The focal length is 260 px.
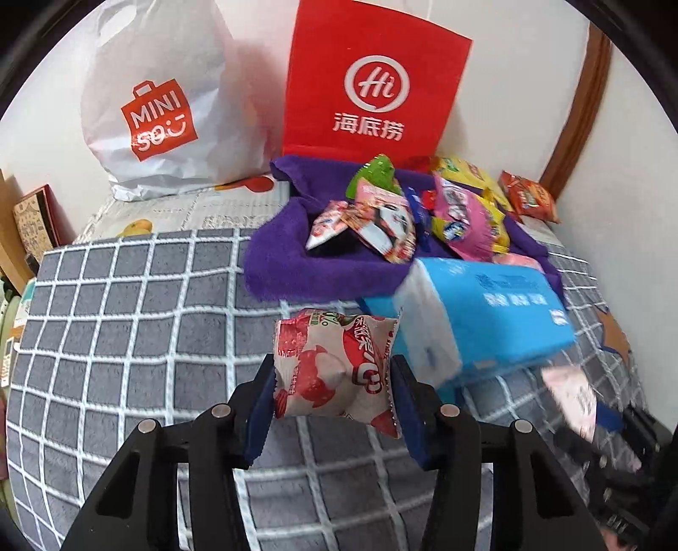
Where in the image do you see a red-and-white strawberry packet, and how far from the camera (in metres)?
(339, 368), 0.100 metres

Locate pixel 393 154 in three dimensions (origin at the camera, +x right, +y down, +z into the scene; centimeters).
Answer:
(8.5, -20.3, 33.2)

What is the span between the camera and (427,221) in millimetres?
246

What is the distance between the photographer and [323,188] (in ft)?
1.039

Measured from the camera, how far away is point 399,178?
0.340 meters

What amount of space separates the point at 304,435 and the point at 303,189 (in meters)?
0.242

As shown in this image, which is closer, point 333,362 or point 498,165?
point 333,362

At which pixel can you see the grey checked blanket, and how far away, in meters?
(140, 305), 0.173 meters

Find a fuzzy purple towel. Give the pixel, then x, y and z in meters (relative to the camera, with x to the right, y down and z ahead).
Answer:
(276, 258), at (-0.041, -0.025, 0.180)

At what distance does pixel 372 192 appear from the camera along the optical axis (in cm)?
24.7

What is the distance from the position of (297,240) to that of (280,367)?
0.375ft

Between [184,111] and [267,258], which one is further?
[184,111]

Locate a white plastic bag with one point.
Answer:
(161, 101)

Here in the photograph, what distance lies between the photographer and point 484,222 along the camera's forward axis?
237 millimetres

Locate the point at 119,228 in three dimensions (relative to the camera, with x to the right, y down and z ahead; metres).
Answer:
(-0.261, -0.080, 0.228)

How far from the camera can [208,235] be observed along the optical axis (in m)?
0.225

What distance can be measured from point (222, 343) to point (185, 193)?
0.786 feet

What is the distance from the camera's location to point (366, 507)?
114mm

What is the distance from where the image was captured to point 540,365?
0.197m

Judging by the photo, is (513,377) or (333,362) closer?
(333,362)

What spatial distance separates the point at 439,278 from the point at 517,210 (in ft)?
1.517
